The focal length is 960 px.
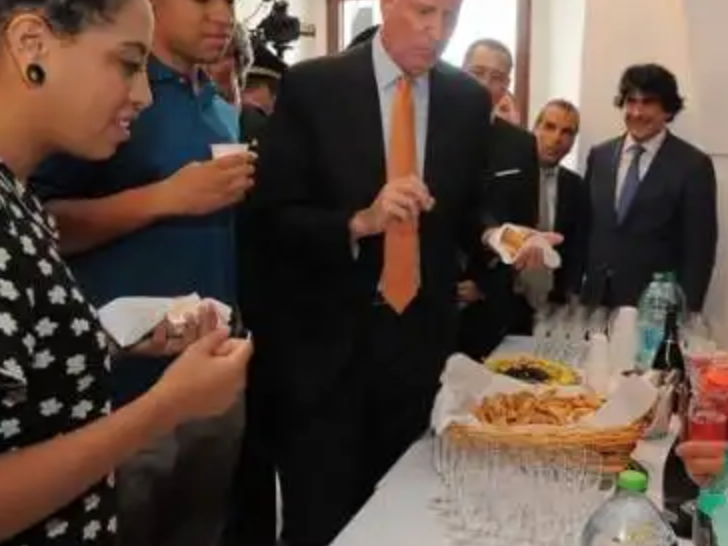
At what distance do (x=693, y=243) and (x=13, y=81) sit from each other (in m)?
3.81

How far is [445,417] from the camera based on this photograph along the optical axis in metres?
1.92

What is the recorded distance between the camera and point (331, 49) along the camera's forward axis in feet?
28.8

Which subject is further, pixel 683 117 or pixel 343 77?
pixel 683 117

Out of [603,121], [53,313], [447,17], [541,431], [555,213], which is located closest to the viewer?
[53,313]

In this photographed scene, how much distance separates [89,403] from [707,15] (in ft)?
13.6

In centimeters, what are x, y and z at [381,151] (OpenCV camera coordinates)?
(4, -30, 235)

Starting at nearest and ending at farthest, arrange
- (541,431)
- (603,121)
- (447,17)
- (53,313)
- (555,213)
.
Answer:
1. (53,313)
2. (541,431)
3. (447,17)
4. (555,213)
5. (603,121)

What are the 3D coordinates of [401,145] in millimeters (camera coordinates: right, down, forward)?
(94, -314, 2356)

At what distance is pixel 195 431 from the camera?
2.16m

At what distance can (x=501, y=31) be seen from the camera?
26.6 ft

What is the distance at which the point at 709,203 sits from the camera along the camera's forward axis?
446 cm

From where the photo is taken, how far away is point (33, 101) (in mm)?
1218

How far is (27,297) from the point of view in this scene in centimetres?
111

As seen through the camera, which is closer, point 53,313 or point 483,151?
point 53,313

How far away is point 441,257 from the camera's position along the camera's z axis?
2.39 metres

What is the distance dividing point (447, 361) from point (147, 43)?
1.22m

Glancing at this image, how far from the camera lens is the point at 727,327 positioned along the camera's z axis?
5033mm

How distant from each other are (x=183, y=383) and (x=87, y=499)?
7.4 inches

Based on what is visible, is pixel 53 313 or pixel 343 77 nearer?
pixel 53 313

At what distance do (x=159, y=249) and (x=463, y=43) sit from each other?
669 centimetres

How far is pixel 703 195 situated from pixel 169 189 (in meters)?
3.27

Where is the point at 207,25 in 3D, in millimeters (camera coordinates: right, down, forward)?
(-312, -500, 1978)
